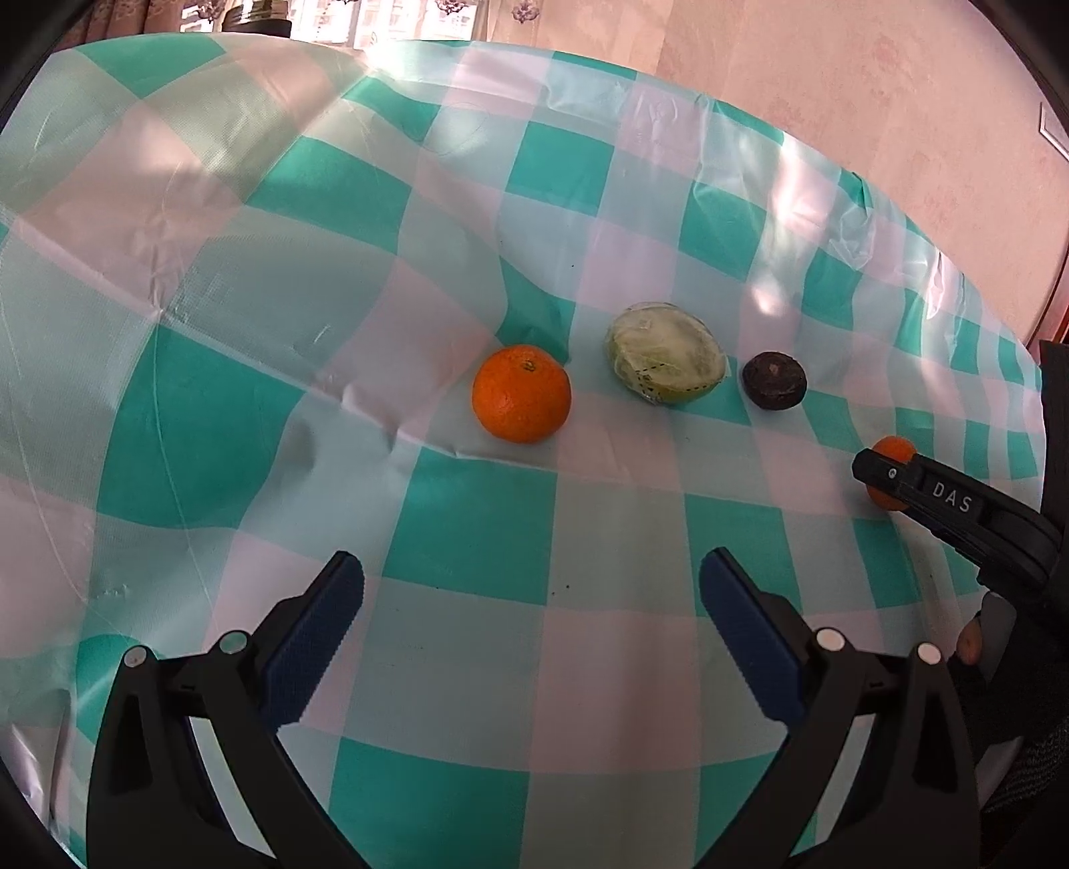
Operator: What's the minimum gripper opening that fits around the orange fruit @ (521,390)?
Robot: 4.0 cm.
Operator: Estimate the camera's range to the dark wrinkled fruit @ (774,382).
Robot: 21.5 cm.
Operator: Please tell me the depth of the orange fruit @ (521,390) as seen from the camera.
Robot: 15.8 cm.
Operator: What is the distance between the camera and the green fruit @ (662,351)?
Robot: 19.0 cm.
